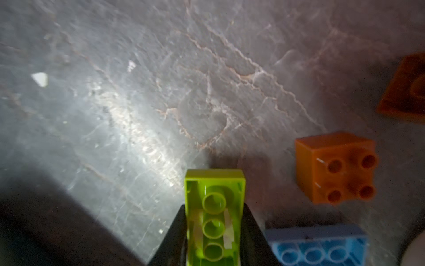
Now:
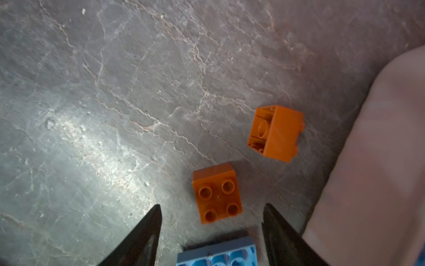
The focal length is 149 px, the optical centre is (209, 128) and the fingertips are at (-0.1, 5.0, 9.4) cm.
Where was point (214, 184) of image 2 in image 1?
[350, 155]
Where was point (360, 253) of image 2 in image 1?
out of view
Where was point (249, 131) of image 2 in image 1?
[384, 91]
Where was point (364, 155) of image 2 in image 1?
out of view
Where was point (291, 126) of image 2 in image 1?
out of view
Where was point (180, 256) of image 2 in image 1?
[268, 234]
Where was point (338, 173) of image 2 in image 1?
out of view
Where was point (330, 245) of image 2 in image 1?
out of view
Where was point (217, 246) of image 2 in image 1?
[314, 229]
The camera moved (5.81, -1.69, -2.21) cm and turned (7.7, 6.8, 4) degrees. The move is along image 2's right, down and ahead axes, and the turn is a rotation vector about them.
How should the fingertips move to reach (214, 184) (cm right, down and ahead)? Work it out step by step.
Same point in image 1: (350, 155)
Lens distortion: small
With the camera's turn undone = (350, 155) rotated by (-7.7, -6.8, -4) degrees = (325, 164)
Parallax in x = 325 - 214 = 111 px
Pixels from centre = 325 - 209 = 116 px
Depth = (focal length * move right - pixels from centre * move ahead) / parallax = (149 * 5.81 - 116 * (-2.21)) / 111 = (865.69 - (-256.36)) / 111 = 1122.05 / 111 = 10.1 cm
Right of the camera ≈ 0.3 cm
Down from the camera ≈ 3.5 cm
Offset = (right, down, depth) - fingertips = (0.3, 3.5, 10.1) - (-0.1, 5.0, 9.4) = (0.4, -1.5, 0.7) cm
If I closed now, would that point be between the fingertips? maybe
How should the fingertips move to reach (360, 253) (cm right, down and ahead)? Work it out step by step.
Same point in image 1: out of view, so can't triangulate
Depth ≈ 8.7 cm
Right of the camera ≈ 8.8 cm
Down from the camera ≈ 6.8 cm
Offset = (right, down, depth) - fingertips = (8.8, 6.8, 8.7) - (-0.1, 5.0, 9.4) = (8.9, 1.8, -0.7) cm
If I closed now, would that point be between the fingertips? no
